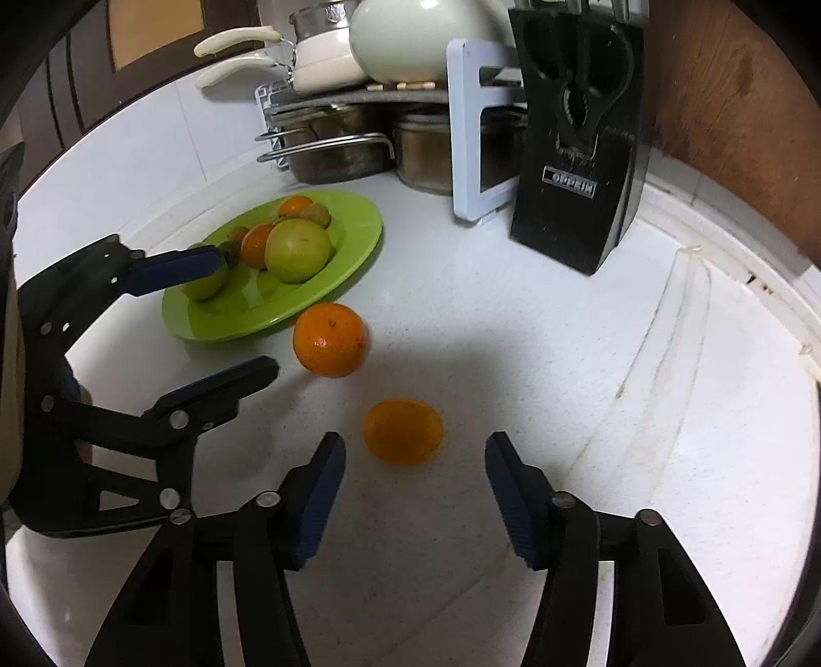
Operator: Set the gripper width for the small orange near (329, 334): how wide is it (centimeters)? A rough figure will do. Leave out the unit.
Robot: 4
